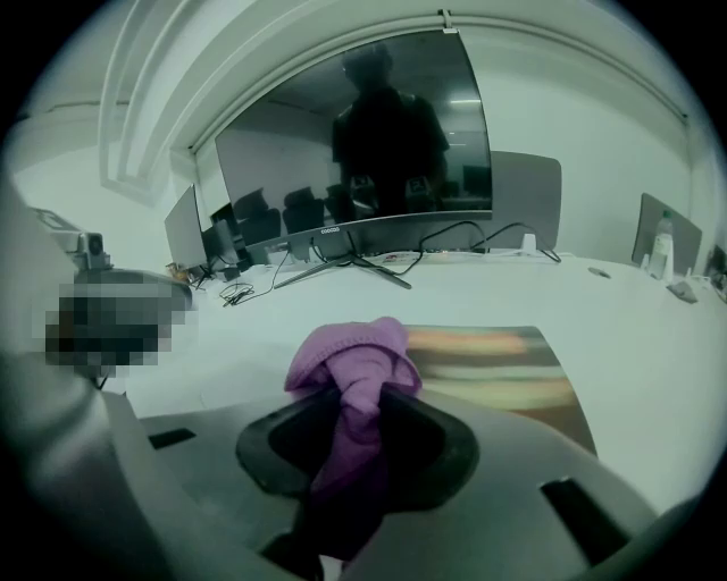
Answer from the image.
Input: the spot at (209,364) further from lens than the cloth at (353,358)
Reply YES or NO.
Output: YES
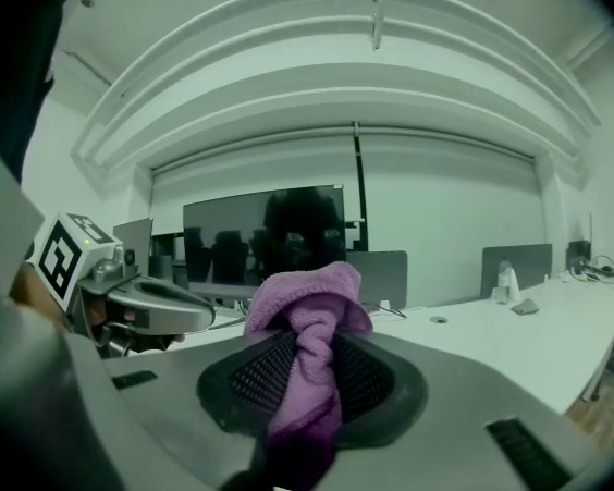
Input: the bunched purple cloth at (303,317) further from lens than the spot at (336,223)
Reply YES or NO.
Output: NO
